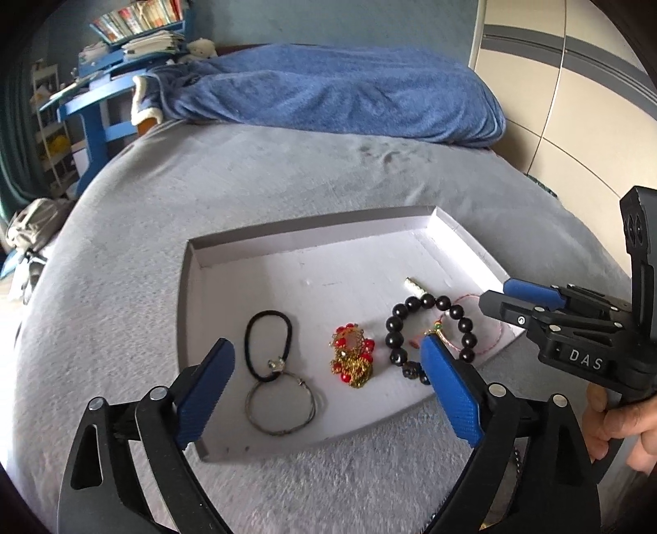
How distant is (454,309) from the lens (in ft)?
0.670

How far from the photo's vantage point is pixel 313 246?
0.269 meters

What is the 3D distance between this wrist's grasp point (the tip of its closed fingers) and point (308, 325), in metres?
0.074

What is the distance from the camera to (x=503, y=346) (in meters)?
0.197

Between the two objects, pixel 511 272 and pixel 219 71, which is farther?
pixel 219 71

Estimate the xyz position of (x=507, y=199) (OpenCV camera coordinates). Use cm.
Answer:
(43.1, -17.2, 48.2)

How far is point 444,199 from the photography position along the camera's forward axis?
1.349 feet

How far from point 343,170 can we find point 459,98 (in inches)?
26.89

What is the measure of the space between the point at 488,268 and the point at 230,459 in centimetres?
29.4

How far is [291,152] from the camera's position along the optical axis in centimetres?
48.2

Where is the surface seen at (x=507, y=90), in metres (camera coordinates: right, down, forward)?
(1.182, -1.197, 1.024)

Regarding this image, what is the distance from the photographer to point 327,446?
13.5cm

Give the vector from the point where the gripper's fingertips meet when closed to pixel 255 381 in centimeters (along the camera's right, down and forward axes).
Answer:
(-5.1, 4.3, 3.1)

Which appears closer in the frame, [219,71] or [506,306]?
[506,306]

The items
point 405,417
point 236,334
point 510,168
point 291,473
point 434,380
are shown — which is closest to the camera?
point 434,380

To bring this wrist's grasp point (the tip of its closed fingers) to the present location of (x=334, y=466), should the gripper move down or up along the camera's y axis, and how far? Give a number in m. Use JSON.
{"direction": "down", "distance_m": 0.089}

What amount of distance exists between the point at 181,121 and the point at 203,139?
19.2 centimetres

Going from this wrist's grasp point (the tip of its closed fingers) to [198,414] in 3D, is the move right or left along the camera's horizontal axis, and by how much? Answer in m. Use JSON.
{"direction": "left", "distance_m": 0.046}

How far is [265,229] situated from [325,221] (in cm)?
6.2

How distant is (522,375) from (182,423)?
0.265 meters

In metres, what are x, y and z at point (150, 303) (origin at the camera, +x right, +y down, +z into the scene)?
(-0.167, 0.030, 0.192)

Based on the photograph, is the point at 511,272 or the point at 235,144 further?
the point at 235,144

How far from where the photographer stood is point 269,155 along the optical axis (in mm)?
458

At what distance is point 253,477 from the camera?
0.374ft

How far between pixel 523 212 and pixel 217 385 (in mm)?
637

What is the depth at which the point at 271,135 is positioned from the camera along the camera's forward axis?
58.5 cm

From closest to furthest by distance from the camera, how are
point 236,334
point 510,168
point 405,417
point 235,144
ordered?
point 405,417 < point 236,334 < point 235,144 < point 510,168
